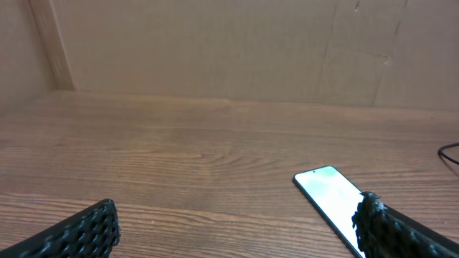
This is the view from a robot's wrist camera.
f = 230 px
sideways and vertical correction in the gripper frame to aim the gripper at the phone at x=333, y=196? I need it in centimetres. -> 14.3 cm to the right / 15.0 cm down
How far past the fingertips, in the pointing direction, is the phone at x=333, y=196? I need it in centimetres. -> 17.5 cm
